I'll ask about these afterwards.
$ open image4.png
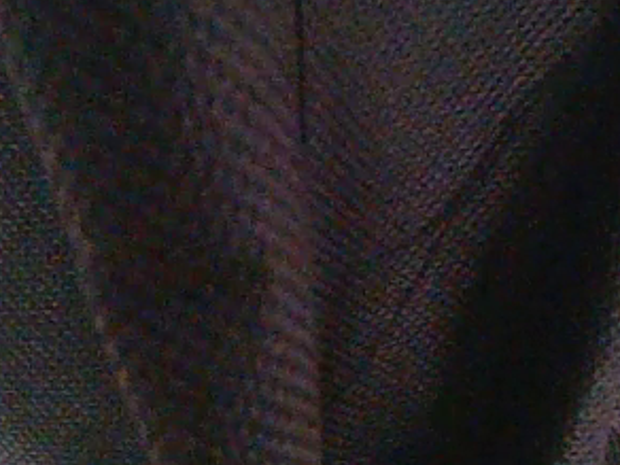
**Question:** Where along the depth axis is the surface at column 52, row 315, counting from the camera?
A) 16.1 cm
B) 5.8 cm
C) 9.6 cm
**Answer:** C

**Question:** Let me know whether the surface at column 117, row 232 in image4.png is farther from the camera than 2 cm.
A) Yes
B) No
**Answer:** A

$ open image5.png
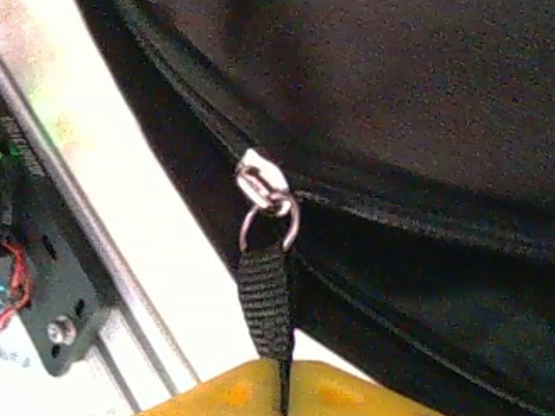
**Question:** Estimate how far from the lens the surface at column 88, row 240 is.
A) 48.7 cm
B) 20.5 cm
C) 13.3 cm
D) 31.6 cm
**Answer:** D

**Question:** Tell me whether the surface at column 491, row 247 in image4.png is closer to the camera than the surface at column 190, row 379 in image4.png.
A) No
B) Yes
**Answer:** A

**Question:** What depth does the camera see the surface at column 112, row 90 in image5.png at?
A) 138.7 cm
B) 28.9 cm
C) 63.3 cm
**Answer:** B

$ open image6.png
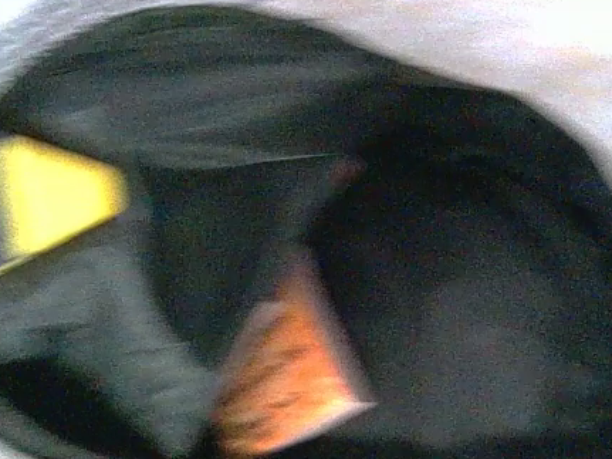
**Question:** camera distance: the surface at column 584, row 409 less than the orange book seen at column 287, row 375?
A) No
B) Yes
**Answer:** B

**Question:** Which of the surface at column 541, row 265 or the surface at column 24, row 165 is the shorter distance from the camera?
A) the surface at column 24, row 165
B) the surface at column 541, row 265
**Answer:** A

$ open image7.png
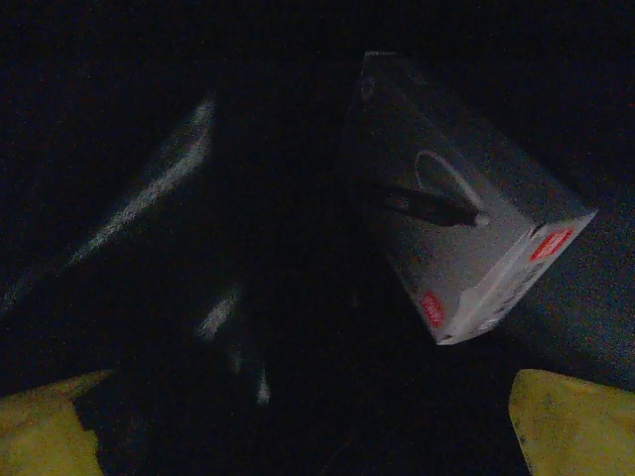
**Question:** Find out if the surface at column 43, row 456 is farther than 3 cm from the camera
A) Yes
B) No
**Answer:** A

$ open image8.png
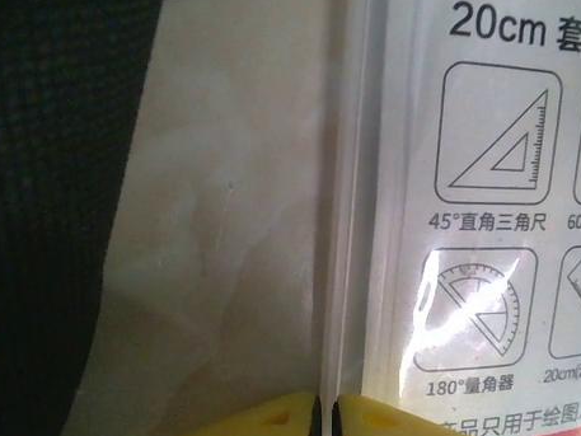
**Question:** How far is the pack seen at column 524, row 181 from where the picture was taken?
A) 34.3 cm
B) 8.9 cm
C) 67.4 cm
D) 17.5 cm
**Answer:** B

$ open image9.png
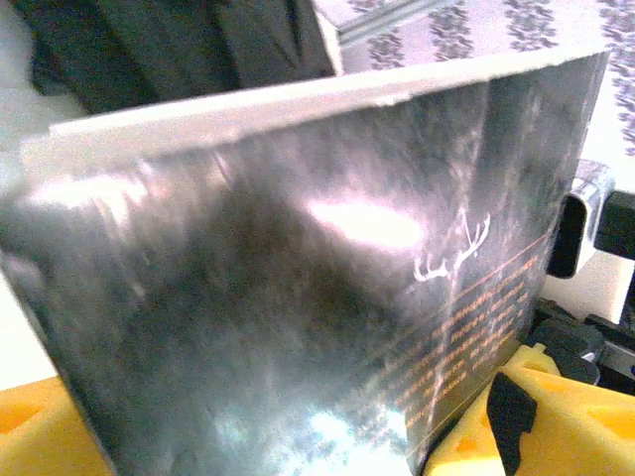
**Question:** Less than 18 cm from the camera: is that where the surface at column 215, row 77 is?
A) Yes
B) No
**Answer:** B

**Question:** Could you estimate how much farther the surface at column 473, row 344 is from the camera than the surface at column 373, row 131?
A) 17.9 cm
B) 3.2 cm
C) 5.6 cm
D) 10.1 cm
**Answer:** C

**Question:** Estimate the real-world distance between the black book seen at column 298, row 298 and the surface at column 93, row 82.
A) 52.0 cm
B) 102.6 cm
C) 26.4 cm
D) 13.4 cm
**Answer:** C

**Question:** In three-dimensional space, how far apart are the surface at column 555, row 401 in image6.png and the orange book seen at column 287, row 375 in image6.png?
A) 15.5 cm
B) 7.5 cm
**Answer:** A

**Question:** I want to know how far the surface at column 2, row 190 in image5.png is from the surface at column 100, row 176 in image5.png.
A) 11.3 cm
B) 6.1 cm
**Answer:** B

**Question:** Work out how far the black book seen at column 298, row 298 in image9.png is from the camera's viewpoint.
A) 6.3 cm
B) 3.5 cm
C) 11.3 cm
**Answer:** A

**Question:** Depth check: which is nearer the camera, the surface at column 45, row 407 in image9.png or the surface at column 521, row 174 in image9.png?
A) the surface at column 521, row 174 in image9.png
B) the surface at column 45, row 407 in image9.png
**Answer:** B

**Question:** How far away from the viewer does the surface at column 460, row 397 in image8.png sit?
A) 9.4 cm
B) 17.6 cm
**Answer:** A

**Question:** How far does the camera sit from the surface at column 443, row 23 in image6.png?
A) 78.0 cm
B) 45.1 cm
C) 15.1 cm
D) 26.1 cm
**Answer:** B

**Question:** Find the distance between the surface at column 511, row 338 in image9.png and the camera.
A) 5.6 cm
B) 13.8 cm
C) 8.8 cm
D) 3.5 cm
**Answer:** B

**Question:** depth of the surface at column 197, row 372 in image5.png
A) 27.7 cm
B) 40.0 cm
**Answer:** A

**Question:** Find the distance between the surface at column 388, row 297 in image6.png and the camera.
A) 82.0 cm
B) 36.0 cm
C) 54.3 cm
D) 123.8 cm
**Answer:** B

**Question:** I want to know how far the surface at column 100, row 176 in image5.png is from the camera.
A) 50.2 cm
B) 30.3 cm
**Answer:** B

